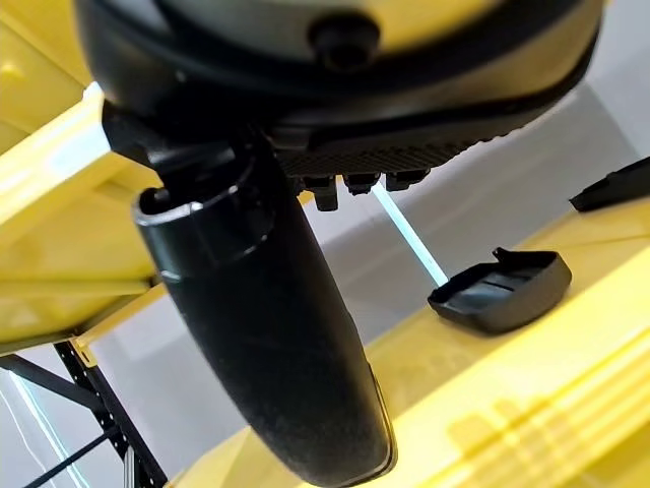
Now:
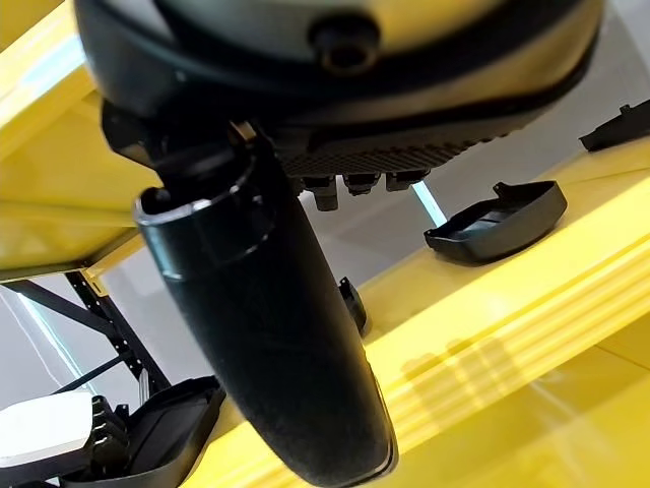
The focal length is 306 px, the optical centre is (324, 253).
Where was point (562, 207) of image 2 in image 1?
[568, 278]
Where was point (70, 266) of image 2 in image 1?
[60, 336]
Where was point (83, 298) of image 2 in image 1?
[71, 370]
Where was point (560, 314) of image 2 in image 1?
[590, 403]
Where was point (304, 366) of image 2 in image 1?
on the gripper
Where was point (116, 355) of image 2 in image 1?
[101, 432]
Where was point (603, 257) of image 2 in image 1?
[624, 339]
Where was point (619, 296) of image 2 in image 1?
[645, 380]
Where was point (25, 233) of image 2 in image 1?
[19, 307]
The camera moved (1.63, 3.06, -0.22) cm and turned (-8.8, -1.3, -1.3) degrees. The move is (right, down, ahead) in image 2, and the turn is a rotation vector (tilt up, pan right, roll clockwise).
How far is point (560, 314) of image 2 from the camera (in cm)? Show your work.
Same point in image 1: (590, 403)
Lens distortion: small
Without the rotation = (590, 403) rotated by (8.8, 1.3, 1.3) degrees = (583, 356)
Shift in y = 356 - 314 = 42 px
Pixels from centre = 356 - 253 = 103 px
Depth = (focal length * move down - pixels from centre * move ahead) / shift = (306 * 3.06 - 103 * (-0.22)) / 42 = (936.36 - (-22.66)) / 42 = 959.02 / 42 = 22.8 cm
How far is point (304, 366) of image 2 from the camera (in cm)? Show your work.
Same point in image 1: it moves with the camera, so can't triangulate
Estimated depth: about 6.7 cm
